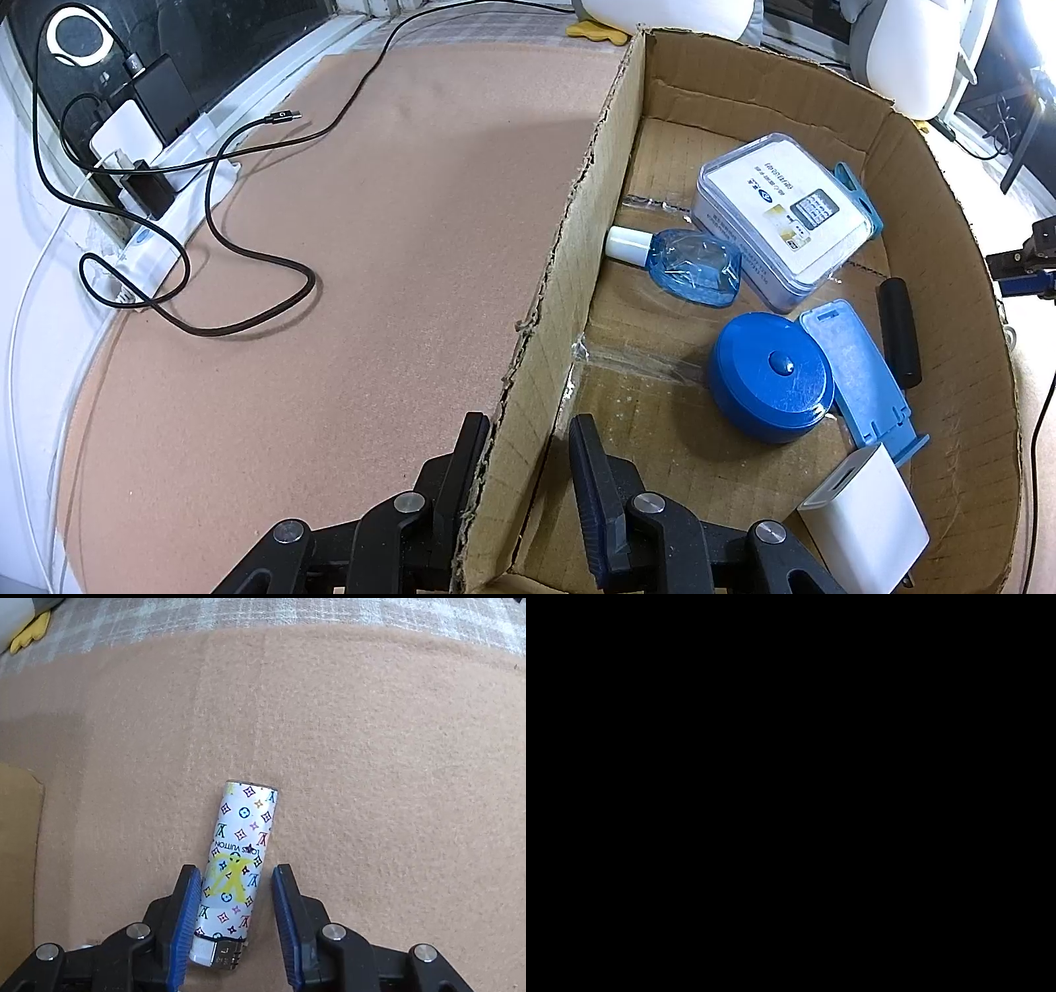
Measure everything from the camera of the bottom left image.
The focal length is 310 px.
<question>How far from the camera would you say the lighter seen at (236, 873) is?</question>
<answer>11.6 centimeters</answer>
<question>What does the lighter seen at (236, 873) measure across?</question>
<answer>2.2 centimeters</answer>
